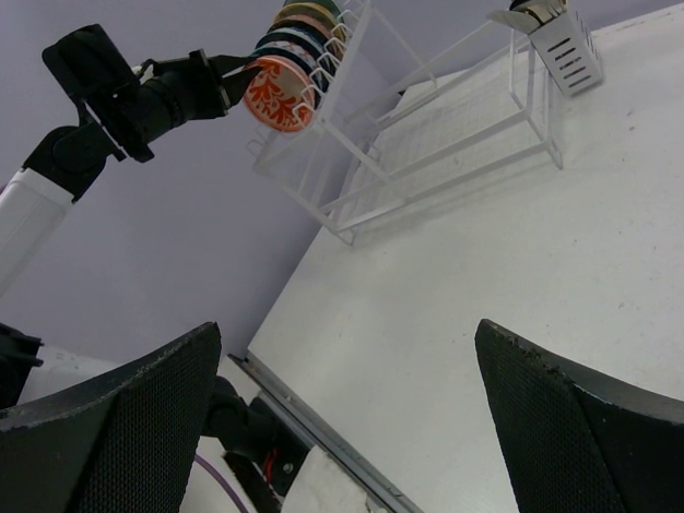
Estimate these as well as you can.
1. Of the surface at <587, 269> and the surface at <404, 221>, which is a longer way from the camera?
surface at <404, 221>
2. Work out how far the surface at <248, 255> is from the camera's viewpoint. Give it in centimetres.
90.4
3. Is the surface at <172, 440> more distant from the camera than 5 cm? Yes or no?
yes
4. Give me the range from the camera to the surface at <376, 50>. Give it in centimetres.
96.5
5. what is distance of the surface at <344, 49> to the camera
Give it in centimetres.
62.9
